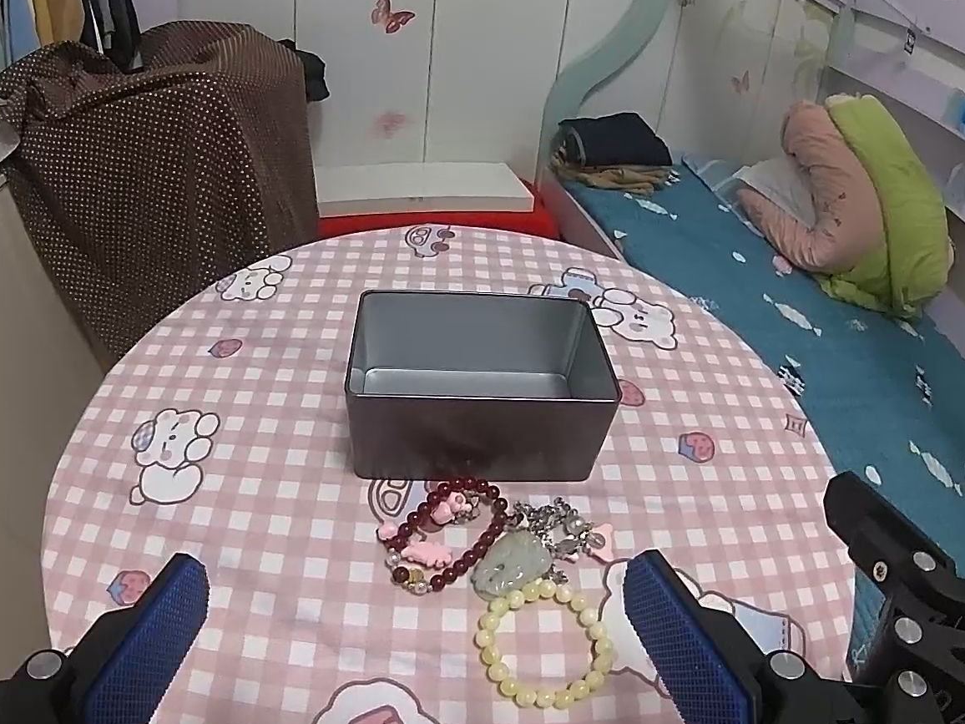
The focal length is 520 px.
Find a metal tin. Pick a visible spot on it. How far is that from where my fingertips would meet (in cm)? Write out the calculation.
Where the fingertips would meet: pixel (421, 547), depth ≈ 13.1 cm
Metal tin: pixel (458, 405), depth ≈ 25.7 cm
Forward = object depth − fingertip depth = 25.7 − 13.1 = 12.6 cm
Right of the fingertips ≈ 1.8 cm
Down from the fingertips ≈ -3.9 cm
Straight-line distance = √(forward² + right² + down²) = √(12.6² + 1.8² + (-3.9)²) = 13.3 cm
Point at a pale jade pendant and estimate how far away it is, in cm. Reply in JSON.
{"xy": [518, 559], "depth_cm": 26.0}
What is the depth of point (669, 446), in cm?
32.5
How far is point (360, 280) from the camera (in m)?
0.448
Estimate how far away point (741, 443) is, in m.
0.326
